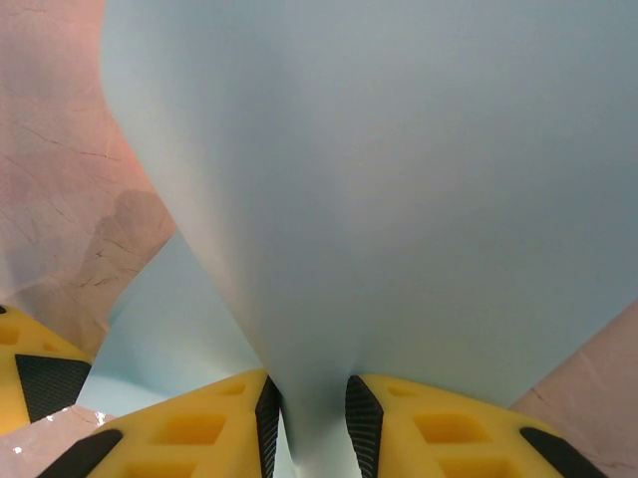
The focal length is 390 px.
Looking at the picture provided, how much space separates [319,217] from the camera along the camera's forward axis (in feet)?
0.27

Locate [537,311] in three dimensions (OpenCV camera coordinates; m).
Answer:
(0.038, 0.012, 0.067)

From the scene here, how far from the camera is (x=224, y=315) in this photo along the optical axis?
0.10 meters

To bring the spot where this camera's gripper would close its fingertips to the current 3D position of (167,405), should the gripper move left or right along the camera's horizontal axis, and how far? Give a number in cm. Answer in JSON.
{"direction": "left", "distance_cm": 2.8}

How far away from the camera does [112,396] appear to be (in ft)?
0.43

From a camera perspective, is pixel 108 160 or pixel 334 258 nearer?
pixel 334 258

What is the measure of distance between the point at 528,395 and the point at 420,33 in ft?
0.22

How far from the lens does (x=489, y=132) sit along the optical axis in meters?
0.06

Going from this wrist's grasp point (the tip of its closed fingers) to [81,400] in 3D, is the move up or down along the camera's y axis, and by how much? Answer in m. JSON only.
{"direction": "down", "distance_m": 0.022}

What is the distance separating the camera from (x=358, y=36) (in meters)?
0.07

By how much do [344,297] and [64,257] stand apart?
104 mm

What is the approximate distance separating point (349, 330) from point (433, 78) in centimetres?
5.3

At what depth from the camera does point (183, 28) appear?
0.08 metres

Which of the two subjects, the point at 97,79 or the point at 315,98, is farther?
the point at 97,79

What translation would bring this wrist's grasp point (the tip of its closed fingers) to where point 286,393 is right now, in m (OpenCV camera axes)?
(-0.009, 0.005, 0.008)

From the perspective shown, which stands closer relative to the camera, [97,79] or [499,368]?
[499,368]

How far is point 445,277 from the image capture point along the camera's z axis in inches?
2.85

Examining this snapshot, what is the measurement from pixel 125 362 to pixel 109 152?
6.5cm

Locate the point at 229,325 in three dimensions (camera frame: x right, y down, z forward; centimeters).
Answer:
(-2.2, 2.2, 10.1)

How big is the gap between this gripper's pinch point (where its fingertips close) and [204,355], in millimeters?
35

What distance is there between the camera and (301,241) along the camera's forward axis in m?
0.09

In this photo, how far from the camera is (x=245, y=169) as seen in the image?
0.281 ft

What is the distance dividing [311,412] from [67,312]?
0.10m

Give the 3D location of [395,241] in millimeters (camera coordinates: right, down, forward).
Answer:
(15, 0, 75)

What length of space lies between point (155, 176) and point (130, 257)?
0.097ft
